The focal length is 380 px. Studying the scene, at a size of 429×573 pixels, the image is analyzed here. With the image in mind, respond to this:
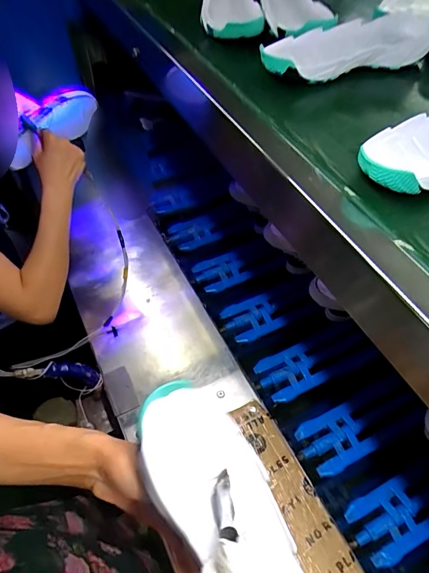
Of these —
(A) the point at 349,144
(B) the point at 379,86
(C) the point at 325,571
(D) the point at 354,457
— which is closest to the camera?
(A) the point at 349,144

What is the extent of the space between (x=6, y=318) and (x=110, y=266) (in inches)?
9.93

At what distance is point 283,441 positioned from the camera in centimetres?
62.3

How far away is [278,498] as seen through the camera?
57.5 cm

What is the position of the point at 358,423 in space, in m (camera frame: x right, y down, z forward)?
(0.257, 0.247, 0.683)

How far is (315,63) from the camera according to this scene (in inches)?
20.91

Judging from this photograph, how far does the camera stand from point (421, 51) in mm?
551

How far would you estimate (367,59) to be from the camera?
1.802 ft

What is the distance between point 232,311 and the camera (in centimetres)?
82.7

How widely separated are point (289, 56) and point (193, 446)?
0.49 meters

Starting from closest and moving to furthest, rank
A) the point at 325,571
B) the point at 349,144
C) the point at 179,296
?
the point at 349,144, the point at 325,571, the point at 179,296

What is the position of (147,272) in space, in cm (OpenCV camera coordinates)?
(-15.2, -2.9, 86.4)

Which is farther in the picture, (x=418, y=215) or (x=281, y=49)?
(x=281, y=49)

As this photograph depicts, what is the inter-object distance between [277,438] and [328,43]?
594mm

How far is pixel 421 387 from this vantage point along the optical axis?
0.70 metres

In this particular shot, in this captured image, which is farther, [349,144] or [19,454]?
[349,144]

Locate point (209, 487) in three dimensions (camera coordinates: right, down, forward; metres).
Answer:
(-0.004, 0.172, 0.318)

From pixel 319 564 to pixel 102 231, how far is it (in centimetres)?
74.6

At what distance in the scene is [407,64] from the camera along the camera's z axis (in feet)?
1.83

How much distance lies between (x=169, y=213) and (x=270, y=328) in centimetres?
43.9

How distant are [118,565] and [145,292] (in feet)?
1.59

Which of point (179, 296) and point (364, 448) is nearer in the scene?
point (364, 448)

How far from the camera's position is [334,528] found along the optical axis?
548 millimetres
